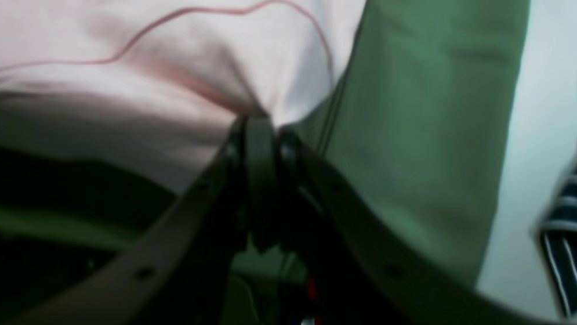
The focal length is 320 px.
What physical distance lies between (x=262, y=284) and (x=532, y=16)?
0.38 m

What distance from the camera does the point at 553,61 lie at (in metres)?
0.35

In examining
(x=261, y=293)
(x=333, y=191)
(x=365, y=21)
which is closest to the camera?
(x=333, y=191)

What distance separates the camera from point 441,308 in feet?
0.17

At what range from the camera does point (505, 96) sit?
30.6 centimetres

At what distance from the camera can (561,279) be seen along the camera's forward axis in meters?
0.32

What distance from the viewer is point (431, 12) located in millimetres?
309

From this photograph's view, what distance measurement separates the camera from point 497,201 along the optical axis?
0.945 ft

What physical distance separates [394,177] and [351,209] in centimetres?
22.3

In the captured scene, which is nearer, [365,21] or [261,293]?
[261,293]

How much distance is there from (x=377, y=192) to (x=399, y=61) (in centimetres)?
12.2

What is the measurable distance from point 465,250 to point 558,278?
0.391 feet

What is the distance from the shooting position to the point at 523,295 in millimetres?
313

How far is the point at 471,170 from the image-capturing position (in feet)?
0.96

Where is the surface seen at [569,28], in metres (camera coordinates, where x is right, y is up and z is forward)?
(0.306, 0.146, 0.358)

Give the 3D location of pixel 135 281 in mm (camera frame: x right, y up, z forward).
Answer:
(-27, -21, 55)

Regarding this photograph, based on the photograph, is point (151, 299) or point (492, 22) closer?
point (151, 299)

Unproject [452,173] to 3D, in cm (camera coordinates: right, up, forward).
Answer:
(14.7, -1.0, 29.3)

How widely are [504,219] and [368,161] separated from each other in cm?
15.1

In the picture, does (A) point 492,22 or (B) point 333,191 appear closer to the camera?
(B) point 333,191

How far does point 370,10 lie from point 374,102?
0.09 metres

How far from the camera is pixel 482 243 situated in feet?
0.93

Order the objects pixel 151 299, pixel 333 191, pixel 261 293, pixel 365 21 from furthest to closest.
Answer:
1. pixel 365 21
2. pixel 261 293
3. pixel 333 191
4. pixel 151 299
